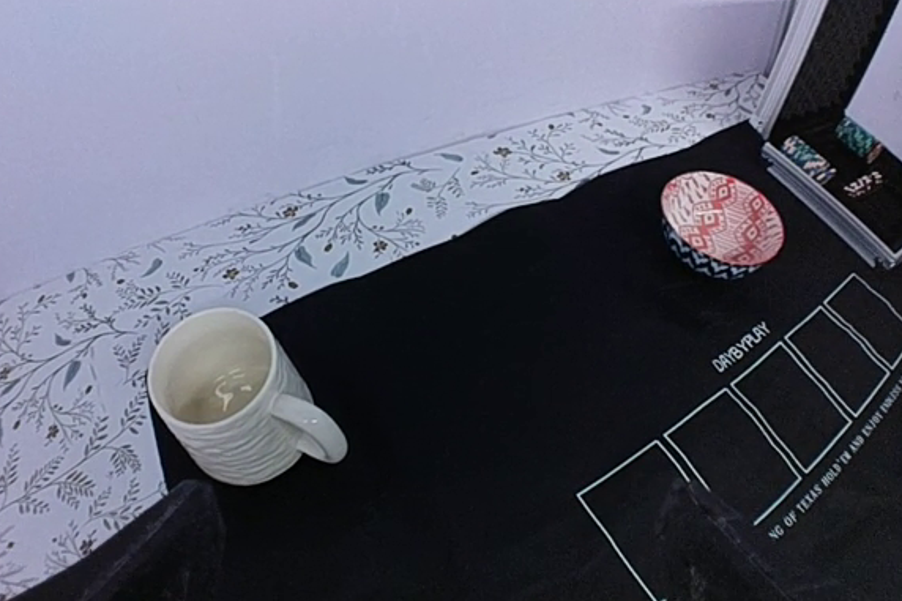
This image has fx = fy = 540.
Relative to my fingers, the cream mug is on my left.
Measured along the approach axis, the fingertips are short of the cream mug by twenty-two centimetres.
